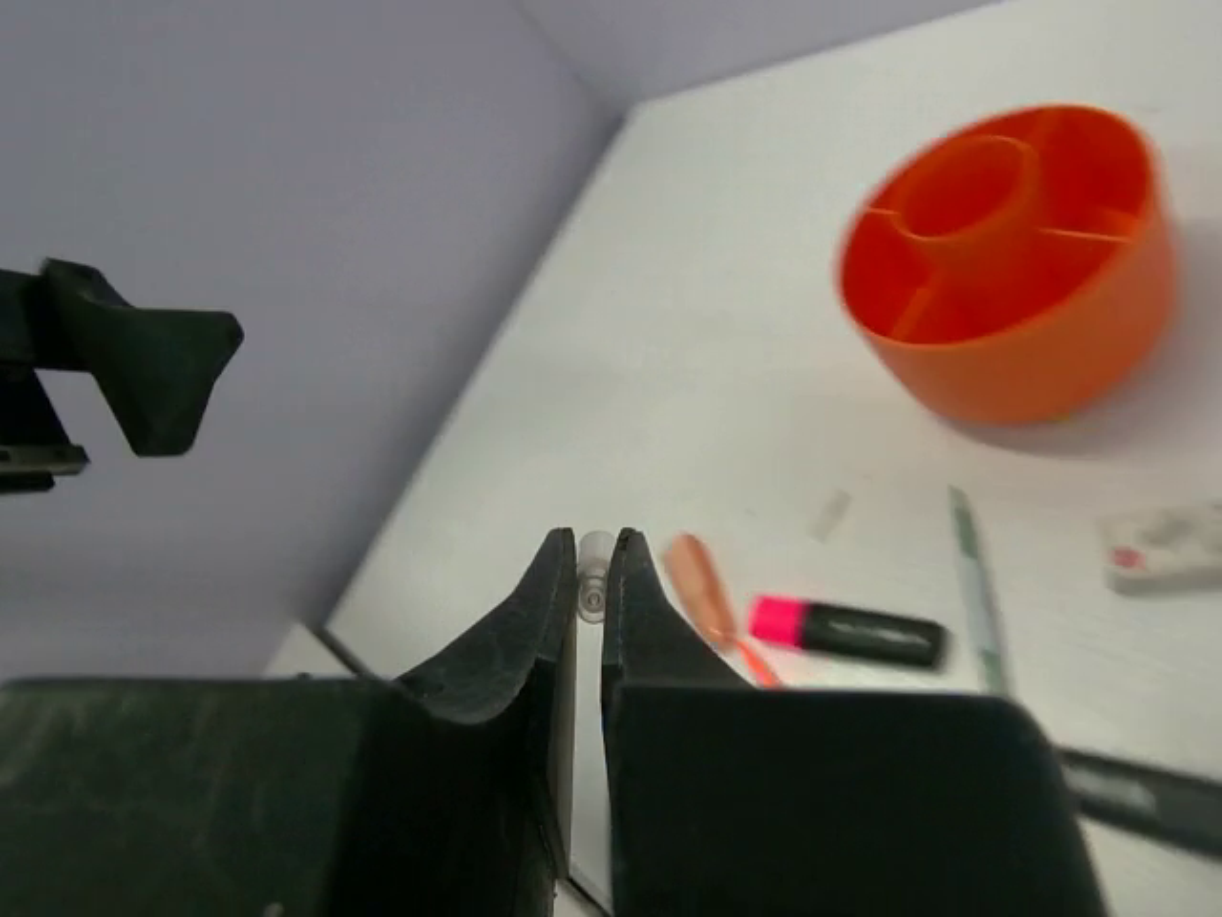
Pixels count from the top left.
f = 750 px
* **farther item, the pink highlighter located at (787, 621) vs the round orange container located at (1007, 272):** pink highlighter
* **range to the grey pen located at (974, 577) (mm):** 374
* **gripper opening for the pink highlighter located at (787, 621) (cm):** 2.6
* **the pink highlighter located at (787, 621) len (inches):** 4.2
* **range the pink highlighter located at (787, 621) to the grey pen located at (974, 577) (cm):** 9.9
